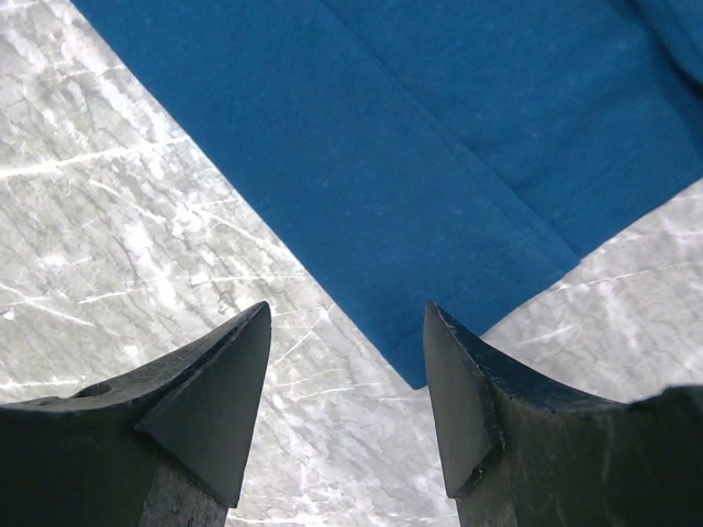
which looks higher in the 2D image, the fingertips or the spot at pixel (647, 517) the fingertips
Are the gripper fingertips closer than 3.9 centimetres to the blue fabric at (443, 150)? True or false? false
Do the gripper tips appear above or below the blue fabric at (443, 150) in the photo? below
